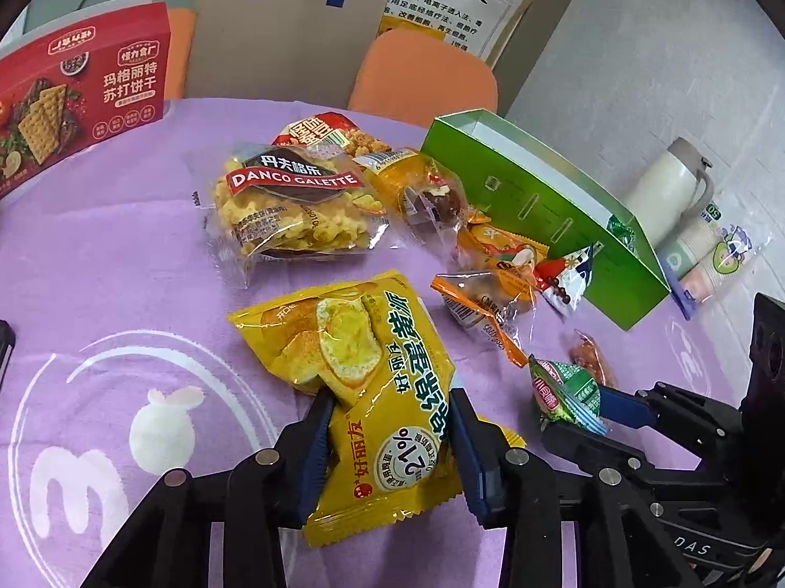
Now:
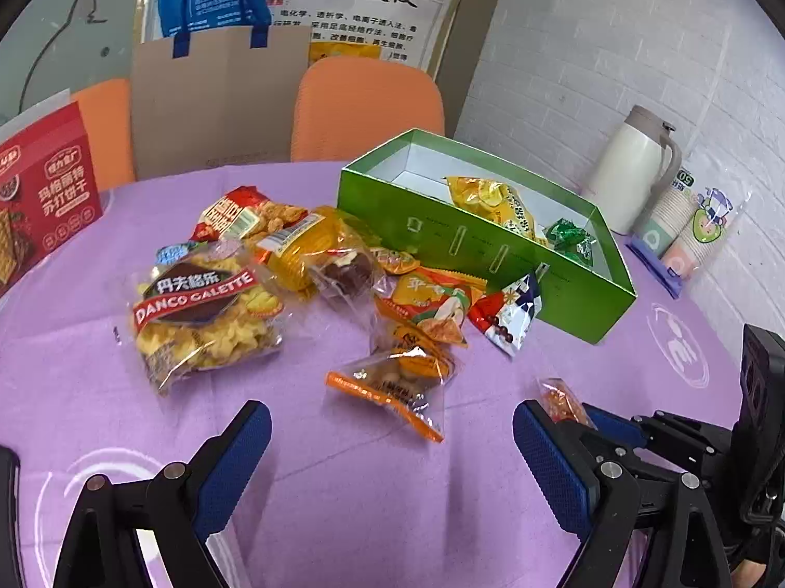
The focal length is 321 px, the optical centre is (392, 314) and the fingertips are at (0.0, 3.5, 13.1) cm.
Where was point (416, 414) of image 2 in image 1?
[506, 334]
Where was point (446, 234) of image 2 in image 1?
[520, 199]
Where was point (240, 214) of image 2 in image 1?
[331, 133]
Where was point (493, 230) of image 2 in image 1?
[563, 203]
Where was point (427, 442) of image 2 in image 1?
[504, 370]
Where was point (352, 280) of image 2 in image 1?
[445, 210]
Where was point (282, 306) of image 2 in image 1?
[386, 212]
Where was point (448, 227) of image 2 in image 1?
[523, 192]
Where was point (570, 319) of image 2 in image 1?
[608, 303]
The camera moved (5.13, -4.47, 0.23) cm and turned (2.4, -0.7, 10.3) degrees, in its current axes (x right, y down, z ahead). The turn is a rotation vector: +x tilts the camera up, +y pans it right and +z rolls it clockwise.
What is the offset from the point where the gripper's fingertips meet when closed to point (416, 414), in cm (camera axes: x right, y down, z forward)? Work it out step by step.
Same point in image 1: (506, 334)
Lens distortion: small
Without the rotation = (506, 334) rotated by (-2.4, 0.7, -10.3) degrees = (514, 326)
Disparity in x = 514 − 416 = 98 px
Pixels from centre = 514 − 392 = 122 px
Depth = (focal length × move right − pixels from centre × move ahead) / disparity = (321 × 5.13 − 122 × 0.23) / 98 = (1646.73 − 28.06) / 98 = 1618.67 / 98 = 16.5 cm
Right of the camera ≈ 1.3 cm
Down from the camera ≈ 5.3 cm
Offset = (right, down, depth) − fingertips = (1.3, 5.3, 16.5) − (0.0, 3.5, 13.1) = (1.3, 1.8, 3.4) cm
Between the fingers? no
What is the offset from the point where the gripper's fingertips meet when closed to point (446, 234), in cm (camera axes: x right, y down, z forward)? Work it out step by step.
Same point in image 1: (520, 199)
Lens distortion: too large to triangulate
Depth ≈ 24.9 cm
Right of the camera ≈ 4.4 cm
Down from the camera ≈ -6.4 cm
Offset = (right, down, depth) − fingertips = (4.4, -6.4, 24.9) − (0.0, 3.5, 13.1) = (4.4, -9.9, 11.8) cm
Between the fingers? no
